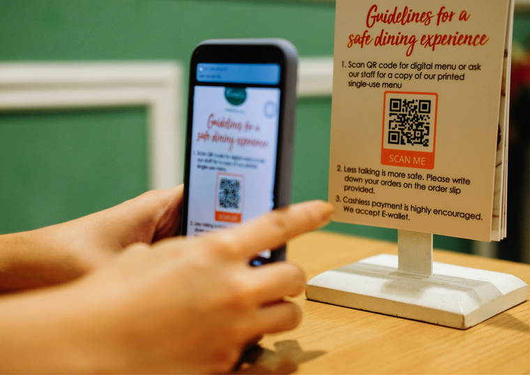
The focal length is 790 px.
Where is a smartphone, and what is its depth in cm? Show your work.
Pixel: (238, 133)
Edges: (248, 39), (250, 263)
Apparent size = sqrt((250 - 248)^2 + (263 - 39)^2) = 224 px
Physical size: about 14.2 cm
Depth = focal length * physical size / apparent size = 790 * 14.2 / 224 = 50.1 cm
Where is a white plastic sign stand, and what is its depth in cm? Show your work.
Pixel: (418, 286)
Edges: (309, 280), (527, 295)
Apparent size = sqrt((527 - 309)^2 + (295 - 280)^2) = 219 px
Physical size: about 15.3 cm
Depth = focal length * physical size / apparent size = 790 * 15.3 / 219 = 55.2 cm
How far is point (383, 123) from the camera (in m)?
0.546
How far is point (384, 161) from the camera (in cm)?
54.8
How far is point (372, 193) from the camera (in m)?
0.557
